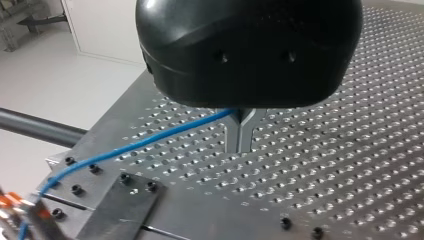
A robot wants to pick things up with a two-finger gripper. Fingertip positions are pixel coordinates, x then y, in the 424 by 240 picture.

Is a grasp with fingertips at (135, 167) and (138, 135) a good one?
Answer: Yes

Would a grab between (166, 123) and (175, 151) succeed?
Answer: No

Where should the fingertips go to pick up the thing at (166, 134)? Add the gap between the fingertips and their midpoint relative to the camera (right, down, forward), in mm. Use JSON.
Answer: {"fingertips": [[113, 145], [115, 175]], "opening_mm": 45, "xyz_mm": [-114, 35, 343]}

